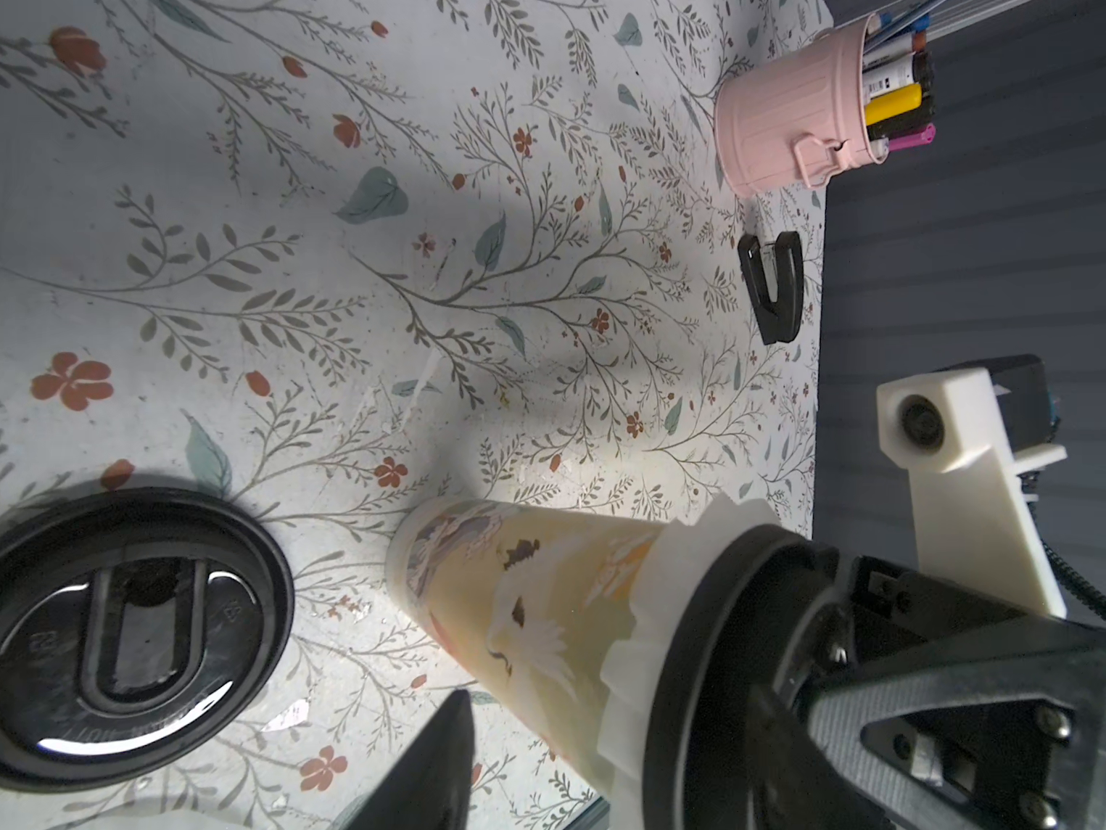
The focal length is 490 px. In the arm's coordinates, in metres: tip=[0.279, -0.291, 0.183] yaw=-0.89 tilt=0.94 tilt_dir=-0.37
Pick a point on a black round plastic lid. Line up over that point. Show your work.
Black round plastic lid: pixel (106, 633)
Spot straight below the gripper: (302, 551)
Error right in the picture ≈ -0.060 m
Error up in the picture ≈ -0.007 m
Picture right, in the arm's axes = (cos(yaw), sin(yaw)) = (cos(-0.89), sin(-0.89)) = (0.629, -0.777)
Picture up, in the arm's axes = (-sin(yaw), cos(yaw)) = (0.777, 0.629)
Move = error right · picture right + error up · picture up = -0.060 · (0.629, -0.777) + (-0.007) · (0.777, 0.629) = (-0.043, 0.042) m
New position = tip + move = (0.279, -0.291) + (-0.043, 0.042) = (0.236, -0.249) m
Length of the move = √((-0.043)² + 0.042²) = 0.060 m
Lined up before moving (within 0.02 m)? 0.060 ≥ 0.02, so no
